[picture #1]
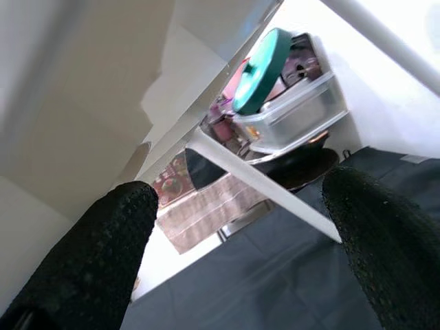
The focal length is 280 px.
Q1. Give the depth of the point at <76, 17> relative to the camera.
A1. 2.8 inches.

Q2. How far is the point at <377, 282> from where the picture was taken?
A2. 2.8 inches.

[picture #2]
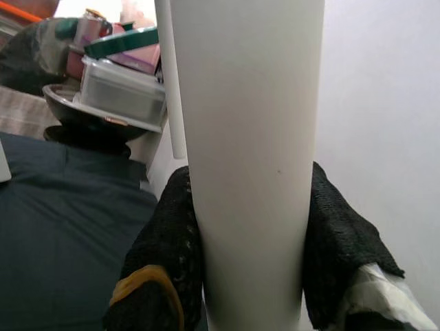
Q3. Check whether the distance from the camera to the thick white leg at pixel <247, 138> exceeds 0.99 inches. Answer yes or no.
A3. Yes.

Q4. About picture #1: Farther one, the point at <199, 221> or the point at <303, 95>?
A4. The point at <199, 221>.

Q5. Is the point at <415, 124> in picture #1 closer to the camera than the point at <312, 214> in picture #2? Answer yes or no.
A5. No.

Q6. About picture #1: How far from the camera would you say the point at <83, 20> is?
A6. 2.9 inches.

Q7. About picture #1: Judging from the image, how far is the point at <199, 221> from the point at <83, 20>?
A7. 45.0 inches.

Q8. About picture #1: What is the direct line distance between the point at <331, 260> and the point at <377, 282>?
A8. 18.9 inches.

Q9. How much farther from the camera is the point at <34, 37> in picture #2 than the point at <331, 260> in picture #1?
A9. 14.7 inches.

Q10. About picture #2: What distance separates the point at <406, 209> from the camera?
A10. 9.9 inches.

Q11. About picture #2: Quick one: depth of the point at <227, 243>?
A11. 2.4 inches.

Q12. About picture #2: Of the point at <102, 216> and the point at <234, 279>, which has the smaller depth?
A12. The point at <234, 279>.

